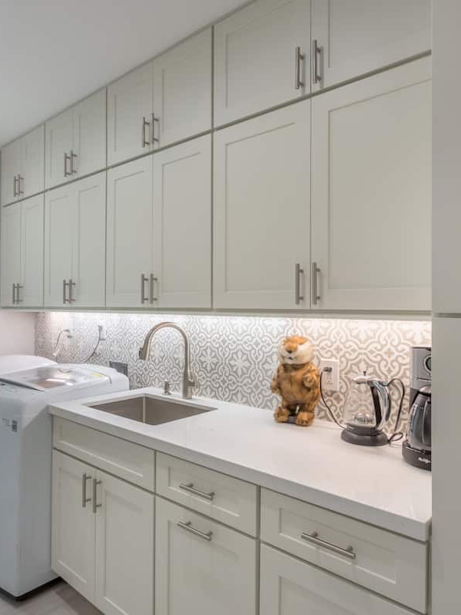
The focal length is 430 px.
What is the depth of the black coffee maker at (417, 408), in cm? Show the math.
Edges: (416, 346), (416, 467)
Actual span ~ 35.2 cm
Span in pixels = 467 - 346 = 121 px
Distance = focal length * actual span / span in pixels = 430 * 35.2 / 121 = 125.1 cm
